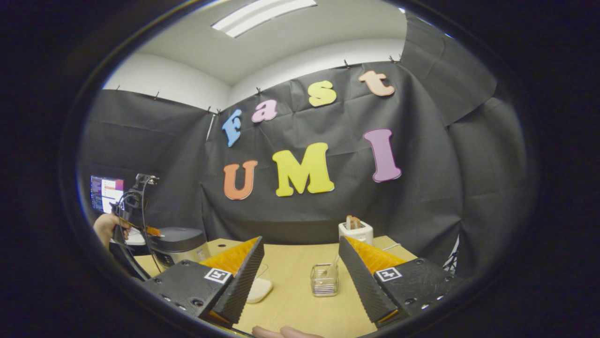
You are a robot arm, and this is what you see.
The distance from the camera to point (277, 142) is 96.5 cm.
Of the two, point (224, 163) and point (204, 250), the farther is point (224, 163).
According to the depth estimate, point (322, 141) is 83.6 cm from the camera.
